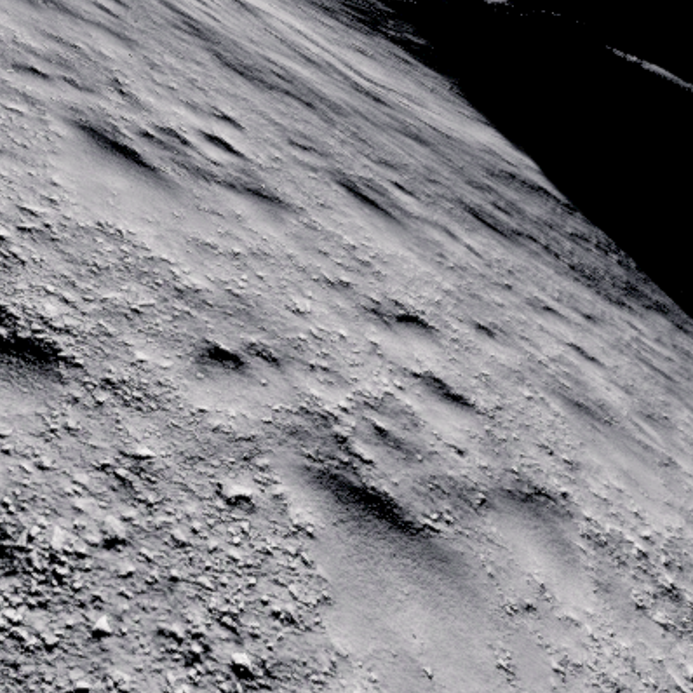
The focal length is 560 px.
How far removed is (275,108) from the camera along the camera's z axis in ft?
31.4

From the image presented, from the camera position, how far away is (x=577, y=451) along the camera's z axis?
6.03 meters

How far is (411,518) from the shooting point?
3.81 m

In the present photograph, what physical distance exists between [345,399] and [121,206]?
2.48m

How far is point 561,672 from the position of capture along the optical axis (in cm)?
362

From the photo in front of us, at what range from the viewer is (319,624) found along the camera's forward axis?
2.84 metres

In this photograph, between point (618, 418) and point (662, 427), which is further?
point (662, 427)

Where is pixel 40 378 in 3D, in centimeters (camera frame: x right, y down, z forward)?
(-165, 17, 282)

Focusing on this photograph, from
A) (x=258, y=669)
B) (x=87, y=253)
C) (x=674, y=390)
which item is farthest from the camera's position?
(x=674, y=390)

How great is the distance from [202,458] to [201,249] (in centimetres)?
222

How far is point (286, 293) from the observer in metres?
5.01

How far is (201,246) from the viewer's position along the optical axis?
4.74 meters

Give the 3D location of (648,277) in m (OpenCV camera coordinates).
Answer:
(7.75, -1.88, 15.74)

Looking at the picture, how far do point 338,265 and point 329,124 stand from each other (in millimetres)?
5927

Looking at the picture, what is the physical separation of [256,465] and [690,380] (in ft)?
33.0

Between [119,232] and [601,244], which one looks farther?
[601,244]

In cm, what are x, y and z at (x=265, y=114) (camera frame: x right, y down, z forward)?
(-138, -390, 898)

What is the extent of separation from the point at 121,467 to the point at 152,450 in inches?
8.7

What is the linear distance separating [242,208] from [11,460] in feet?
13.0

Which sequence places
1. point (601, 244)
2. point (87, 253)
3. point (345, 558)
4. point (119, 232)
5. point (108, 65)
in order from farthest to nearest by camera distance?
point (601, 244) → point (108, 65) → point (119, 232) → point (87, 253) → point (345, 558)

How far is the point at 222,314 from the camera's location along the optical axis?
4198 millimetres

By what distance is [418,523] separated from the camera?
3819mm

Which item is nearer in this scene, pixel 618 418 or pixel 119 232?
pixel 119 232
